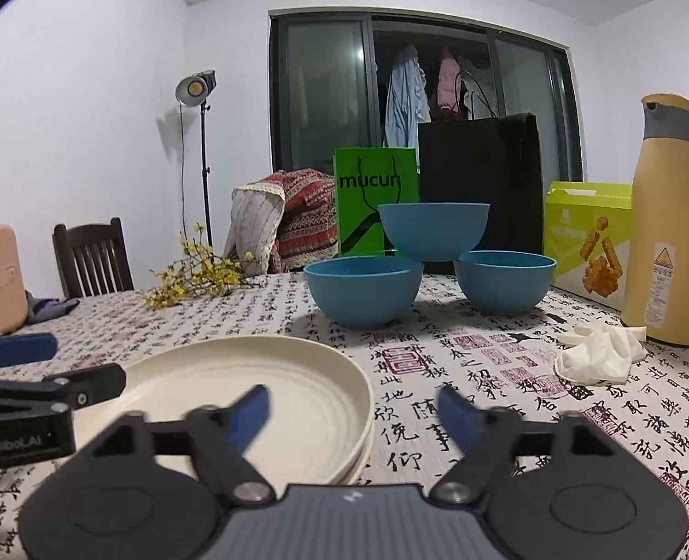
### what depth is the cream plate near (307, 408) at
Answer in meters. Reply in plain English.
The camera sees the cream plate near (307, 408) at a depth of 0.21 metres.

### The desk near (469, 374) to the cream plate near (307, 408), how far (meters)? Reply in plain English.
distance from the desk near (469, 374) to the cream plate near (307, 408) is roughly 0.16 metres

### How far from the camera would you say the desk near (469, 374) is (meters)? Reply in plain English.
Along the camera's viewing axis, the desk near (469, 374) is 0.28 metres out.

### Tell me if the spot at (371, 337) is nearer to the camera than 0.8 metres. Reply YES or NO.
YES

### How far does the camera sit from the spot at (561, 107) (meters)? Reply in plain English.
From the lens, the spot at (561, 107) is about 2.15 metres away.

